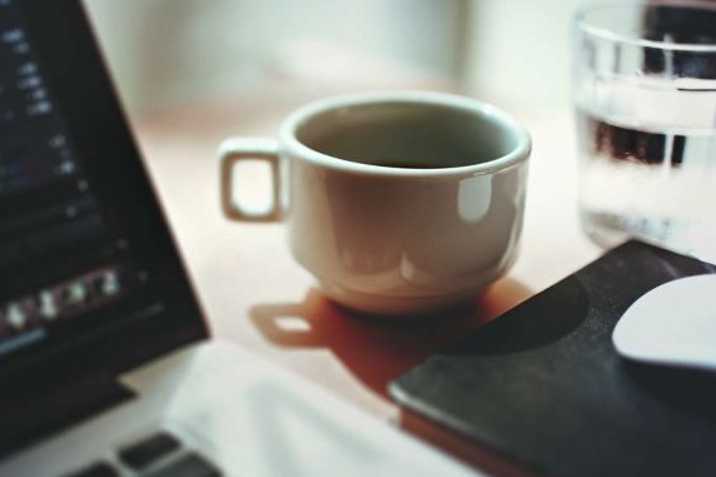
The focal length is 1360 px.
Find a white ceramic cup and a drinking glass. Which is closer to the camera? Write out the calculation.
White ceramic cup: pixel (393, 197), depth ≈ 42.2 cm
Drinking glass: pixel (672, 115), depth ≈ 49.3 cm
Depths: 42.2 < 49.3
Closer to the camera: white ceramic cup
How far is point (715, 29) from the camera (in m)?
0.552
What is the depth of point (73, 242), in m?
0.413
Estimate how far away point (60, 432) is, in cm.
39.2
